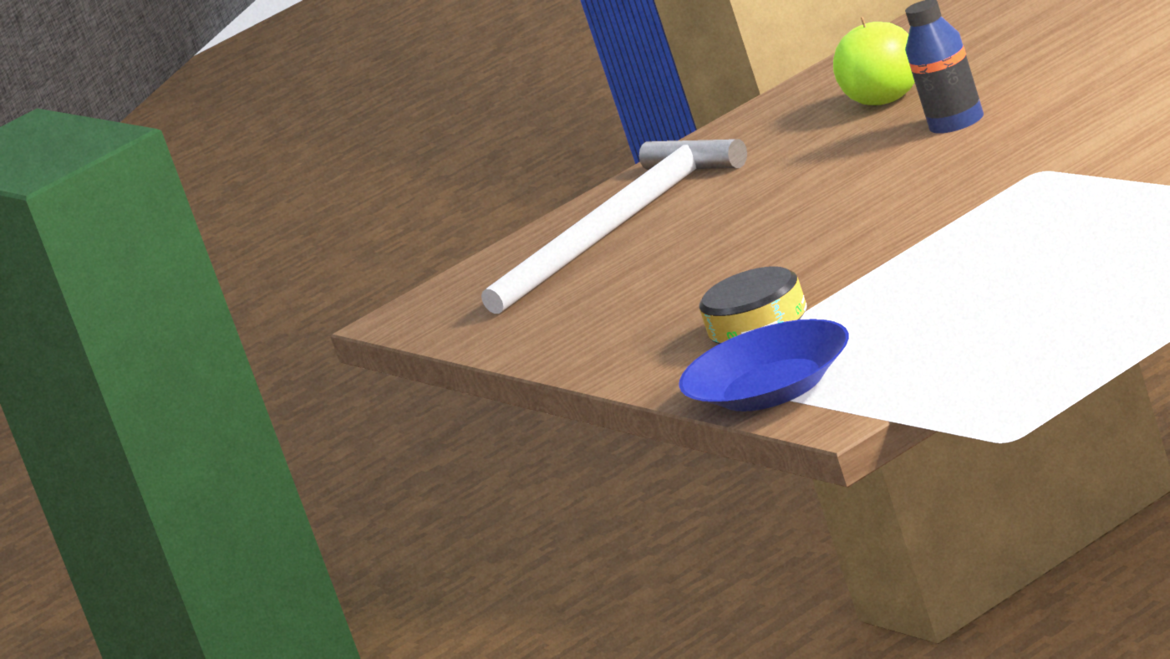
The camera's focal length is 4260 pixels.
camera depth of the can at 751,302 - 3.5 m
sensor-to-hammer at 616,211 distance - 3.9 m
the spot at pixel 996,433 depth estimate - 3.2 m
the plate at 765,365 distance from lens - 3.4 m
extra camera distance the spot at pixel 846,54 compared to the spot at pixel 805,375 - 0.5 m
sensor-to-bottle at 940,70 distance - 3.8 m
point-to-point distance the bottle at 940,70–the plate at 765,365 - 0.5 m
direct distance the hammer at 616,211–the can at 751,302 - 0.4 m
